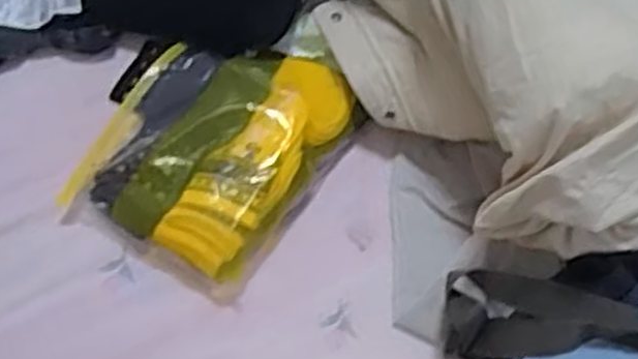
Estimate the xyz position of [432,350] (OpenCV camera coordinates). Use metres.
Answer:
(0.104, 0.156, 0.740)

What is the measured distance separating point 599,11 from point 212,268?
405 mm

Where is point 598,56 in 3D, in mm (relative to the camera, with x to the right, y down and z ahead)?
(210, -93, 598)

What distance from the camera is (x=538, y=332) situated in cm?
68.1

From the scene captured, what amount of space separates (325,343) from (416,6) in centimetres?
32.1

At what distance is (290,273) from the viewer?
774mm

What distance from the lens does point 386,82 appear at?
0.773m

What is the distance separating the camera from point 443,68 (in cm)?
75.3

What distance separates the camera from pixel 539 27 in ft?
2.027

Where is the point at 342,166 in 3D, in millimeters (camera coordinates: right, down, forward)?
(24, -14, 819)

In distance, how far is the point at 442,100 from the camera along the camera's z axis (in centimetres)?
75.5

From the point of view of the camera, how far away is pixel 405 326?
0.750 metres

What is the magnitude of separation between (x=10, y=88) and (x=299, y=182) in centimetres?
31.4

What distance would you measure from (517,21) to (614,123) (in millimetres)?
108

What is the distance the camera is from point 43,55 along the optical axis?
86.4 centimetres

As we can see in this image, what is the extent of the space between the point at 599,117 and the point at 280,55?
33.3 cm

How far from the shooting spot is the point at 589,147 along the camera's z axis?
608 mm

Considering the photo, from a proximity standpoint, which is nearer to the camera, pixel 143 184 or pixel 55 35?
pixel 143 184

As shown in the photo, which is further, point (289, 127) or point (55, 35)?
point (55, 35)

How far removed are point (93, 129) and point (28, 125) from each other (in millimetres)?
65
